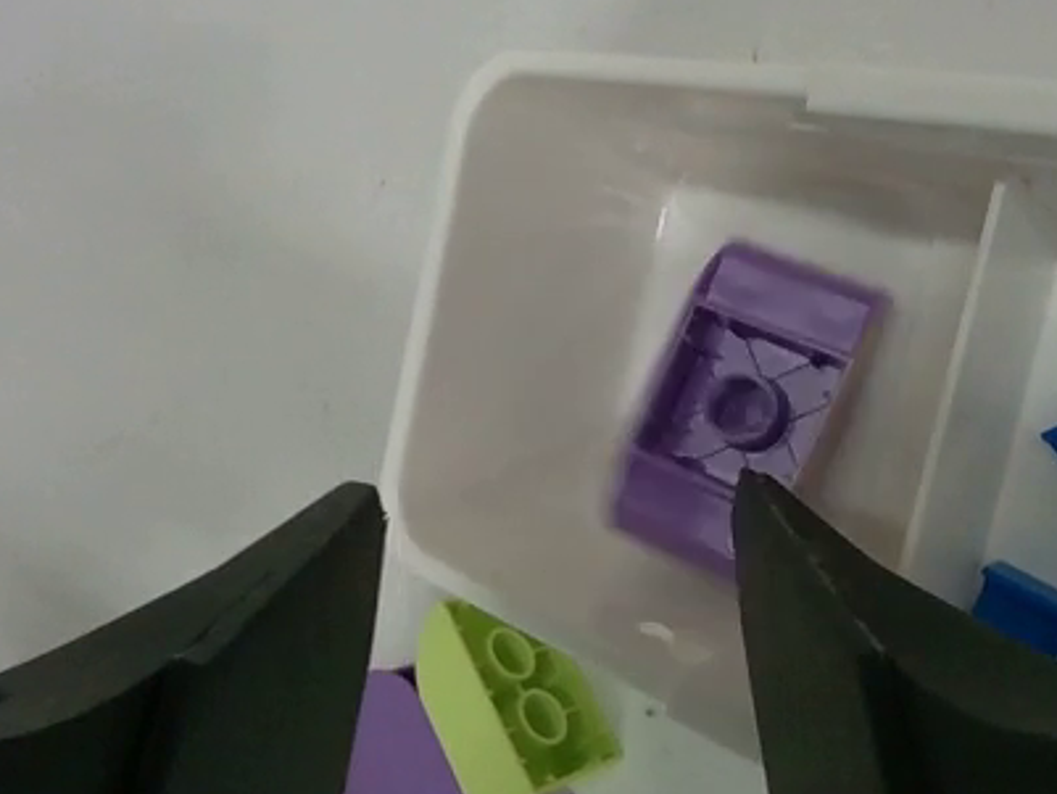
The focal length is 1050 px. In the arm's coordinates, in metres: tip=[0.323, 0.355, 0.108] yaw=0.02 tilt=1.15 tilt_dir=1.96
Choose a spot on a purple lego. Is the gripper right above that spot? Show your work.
Purple lego: at (773, 333)
Going straight down, the gripper lands at: (696, 502)
Offset right in the picture ≈ 0.010 m
Offset up in the picture ≈ 0.029 m
Picture right, in the arm's axes = (cos(yaw), sin(yaw)) = (cos(0.02), sin(0.02)) = (1.000, 0.020)
Picture up, in the arm's axes = (-sin(yaw), cos(yaw)) = (-0.020, 1.000)
Move = offset right * picture right + offset up * picture up = 0.010 * (1.000, 0.020) + 0.029 * (-0.020, 1.000) = (0.009, 0.029) m
Target = tip + move = (0.323, 0.355) + (0.009, 0.029) = (0.332, 0.384) m
Length of the move = sqrt(0.009^2 + 0.029^2) = 0.030 m
Lined up (within 0.02 m)? 0.030 >= 0.02, so no
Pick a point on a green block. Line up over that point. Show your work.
Green block: at (520, 726)
Going straight down, the gripper lands at: (696, 502)
Offset right in the picture ≈ -0.060 m
Offset up in the picture ≈ -0.047 m
Picture right, in the arm's axes = (cos(yaw), sin(yaw)) = (cos(0.02), sin(0.02)) = (1.000, 0.020)
Picture up, in the arm's axes = (-sin(yaw), cos(yaw)) = (-0.020, 1.000)
Move = offset right * picture right + offset up * picture up = -0.060 * (1.000, 0.020) + (-0.047) * (-0.020, 1.000) = (-0.059, -0.048) m
Target = tip + move = (0.323, 0.355) + (-0.059, -0.048) = (0.264, 0.307) m
Length of the move = sqrt((-0.059)^2 + (-0.048)^2) = 0.076 m
Lined up before the move (within 0.02 m)? 0.076 >= 0.02, so no
